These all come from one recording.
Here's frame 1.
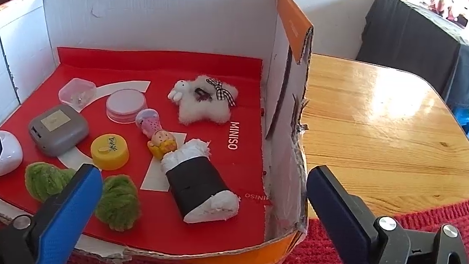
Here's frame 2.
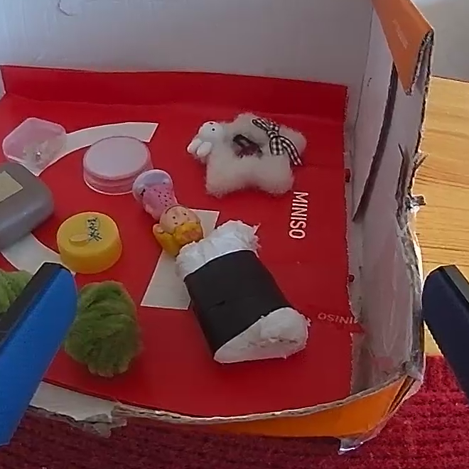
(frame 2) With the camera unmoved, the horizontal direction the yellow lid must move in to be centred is right.
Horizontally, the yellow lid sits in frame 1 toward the left.
